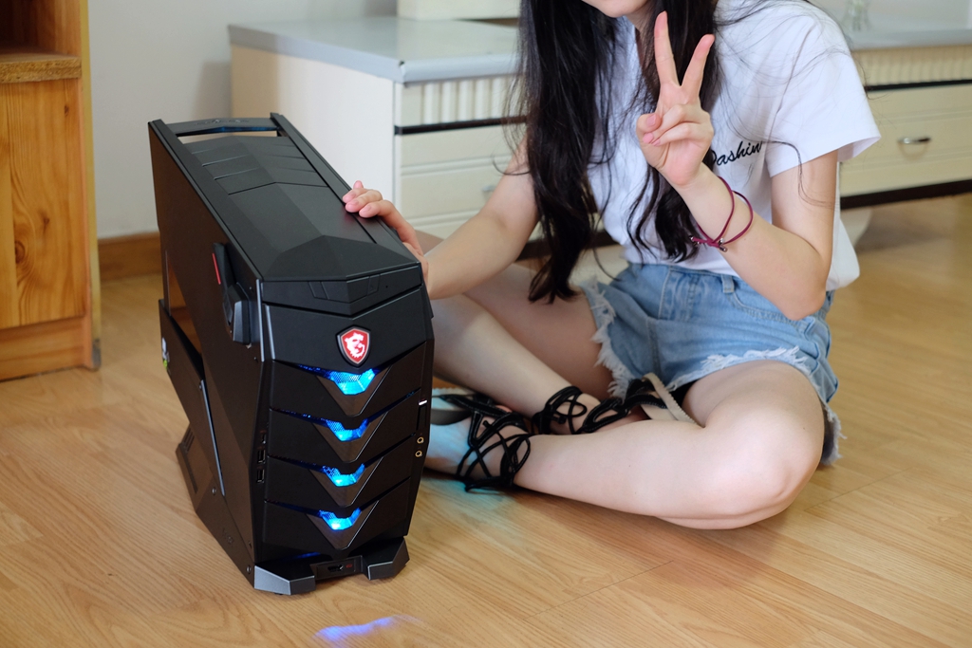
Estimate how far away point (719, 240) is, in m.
1.435
